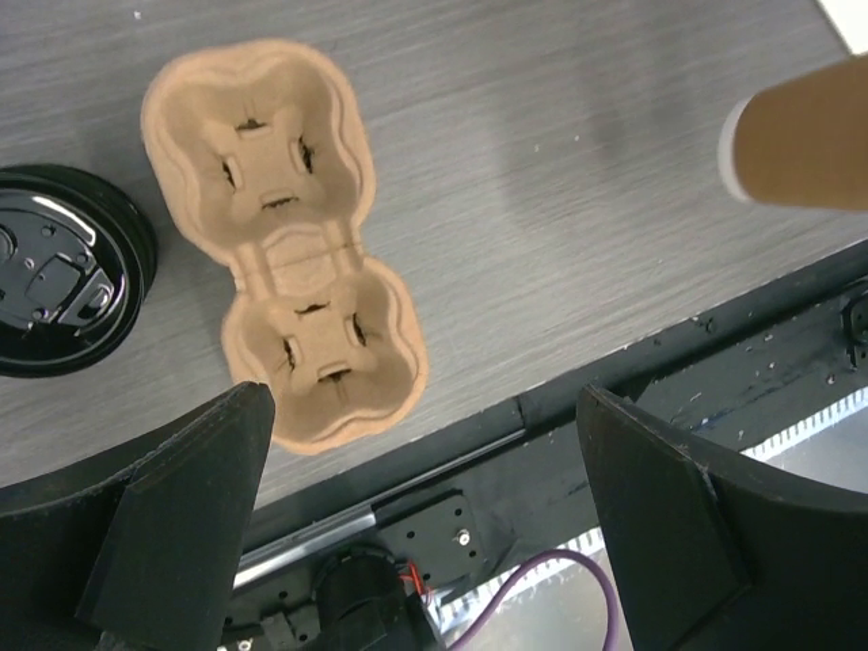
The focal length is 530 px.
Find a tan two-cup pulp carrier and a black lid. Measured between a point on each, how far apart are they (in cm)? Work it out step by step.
Tan two-cup pulp carrier: pixel (254, 132), depth ≈ 29.7 cm
Black lid: pixel (76, 243), depth ≈ 23.9 cm
Offset in the image plane ≈ 9.4 cm
Depth offset = 29.7 - 23.9 = 5.8 cm
Straight-line distance = √(offset in the image plane² + depth offset²) = √(9.4² + 5.8²) = 11.0 cm
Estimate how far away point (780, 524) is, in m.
0.06
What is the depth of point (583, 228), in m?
0.41
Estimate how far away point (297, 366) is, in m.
0.33
